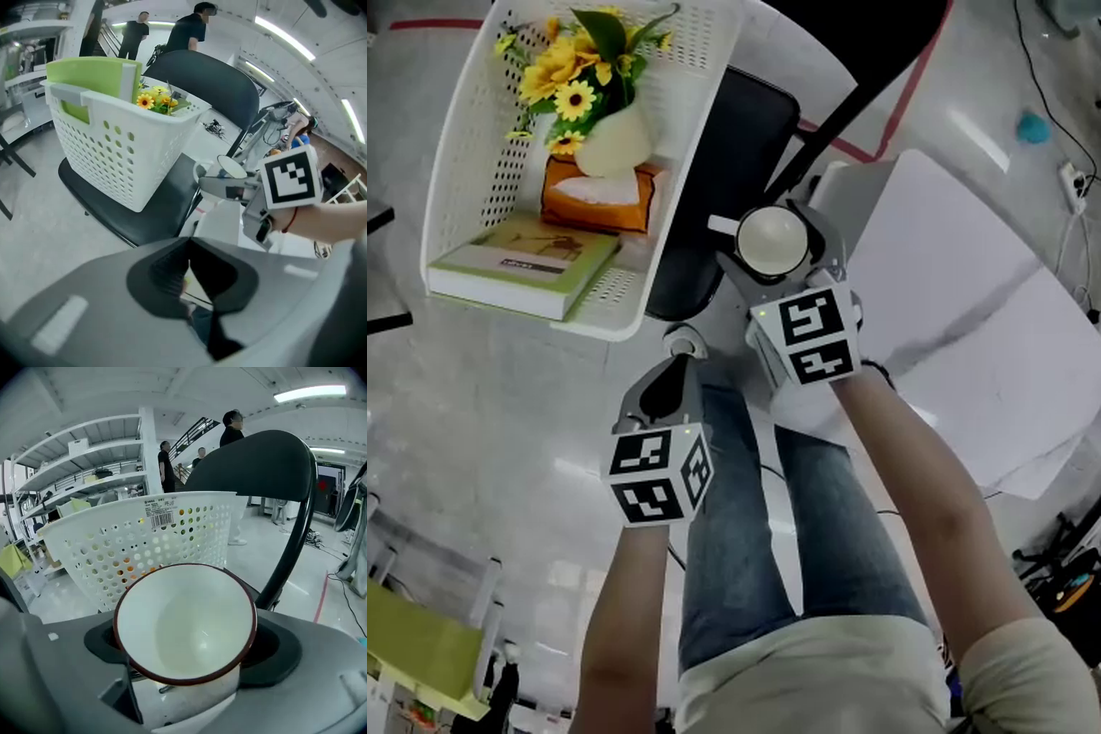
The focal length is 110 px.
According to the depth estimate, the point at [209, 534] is 0.208 m from the camera.
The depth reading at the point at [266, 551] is 1.173 m.
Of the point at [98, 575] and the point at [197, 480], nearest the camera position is the point at [98, 575].
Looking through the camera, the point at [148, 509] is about 0.130 m away.
